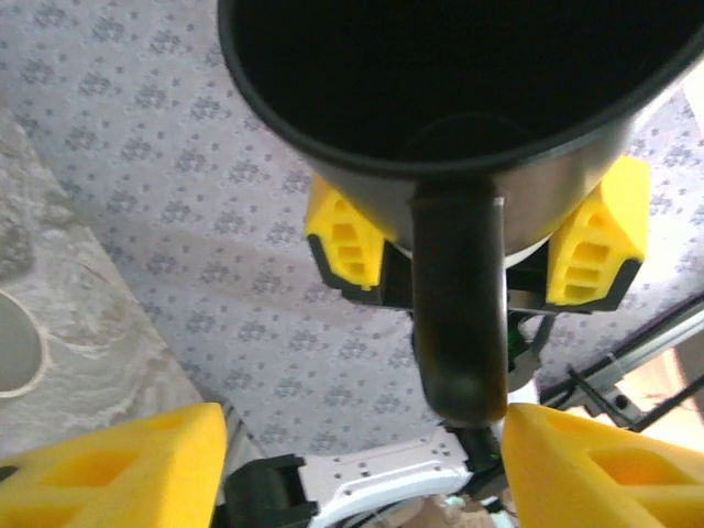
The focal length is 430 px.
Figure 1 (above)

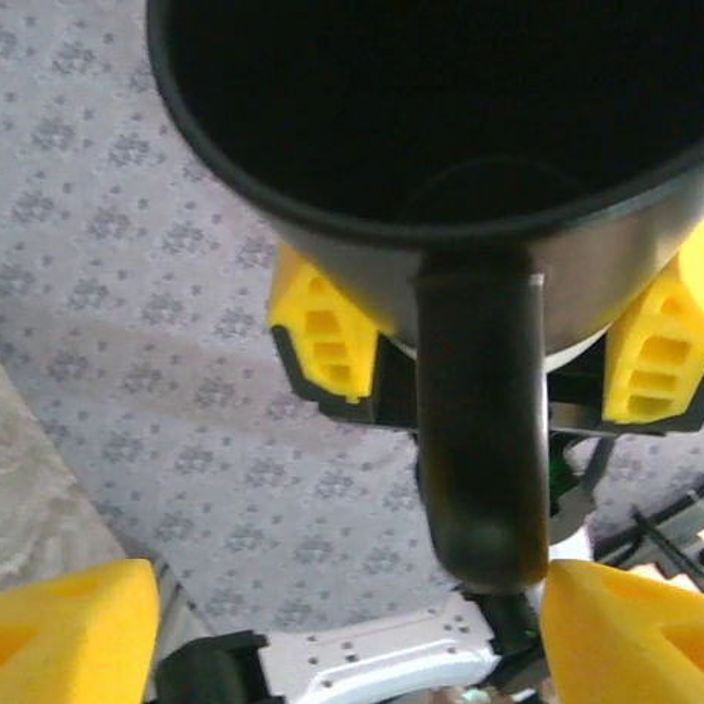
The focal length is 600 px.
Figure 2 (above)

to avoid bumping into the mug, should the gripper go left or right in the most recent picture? Left.
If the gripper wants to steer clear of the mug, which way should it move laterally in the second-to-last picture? Left.
